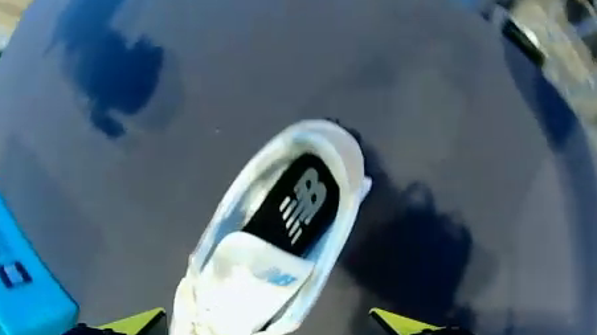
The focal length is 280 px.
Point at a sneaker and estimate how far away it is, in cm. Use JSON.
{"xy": [266, 261], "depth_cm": 17.1}
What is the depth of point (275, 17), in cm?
26.5
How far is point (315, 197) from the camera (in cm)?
22.4
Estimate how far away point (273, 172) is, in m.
0.210
